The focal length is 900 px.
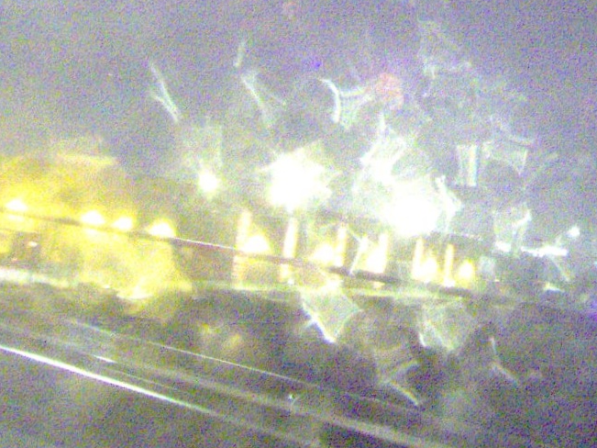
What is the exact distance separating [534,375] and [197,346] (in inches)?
112

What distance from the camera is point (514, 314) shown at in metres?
5.65

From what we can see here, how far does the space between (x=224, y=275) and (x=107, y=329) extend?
4.22 ft

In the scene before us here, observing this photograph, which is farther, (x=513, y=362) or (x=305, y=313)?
(x=305, y=313)

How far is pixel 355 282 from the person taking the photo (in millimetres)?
6454

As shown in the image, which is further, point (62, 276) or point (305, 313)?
point (62, 276)

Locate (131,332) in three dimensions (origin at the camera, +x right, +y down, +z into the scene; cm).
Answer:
(-131, 85, 770)

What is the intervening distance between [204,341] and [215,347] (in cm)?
14

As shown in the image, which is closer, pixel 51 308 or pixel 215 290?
pixel 215 290

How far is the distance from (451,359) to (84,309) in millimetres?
3612

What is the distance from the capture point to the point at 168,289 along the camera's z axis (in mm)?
7497

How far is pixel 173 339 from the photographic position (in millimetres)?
7515

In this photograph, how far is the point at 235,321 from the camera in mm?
7079

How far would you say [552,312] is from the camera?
17.9ft

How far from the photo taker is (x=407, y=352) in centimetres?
590

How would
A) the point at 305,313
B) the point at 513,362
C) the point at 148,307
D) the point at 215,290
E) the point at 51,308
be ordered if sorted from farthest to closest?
1. the point at 51,308
2. the point at 148,307
3. the point at 215,290
4. the point at 305,313
5. the point at 513,362

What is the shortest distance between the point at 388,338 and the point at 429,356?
374mm

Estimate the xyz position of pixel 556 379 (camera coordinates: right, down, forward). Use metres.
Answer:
(1.61, 0.93, 5.46)

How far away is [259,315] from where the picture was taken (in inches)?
276

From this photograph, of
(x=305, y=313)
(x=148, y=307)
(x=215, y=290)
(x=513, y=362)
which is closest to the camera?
(x=513, y=362)

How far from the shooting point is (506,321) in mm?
5651

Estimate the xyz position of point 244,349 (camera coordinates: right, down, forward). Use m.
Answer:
(-0.37, 0.90, 6.94)

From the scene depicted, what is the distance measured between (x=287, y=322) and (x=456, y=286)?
57.1 inches
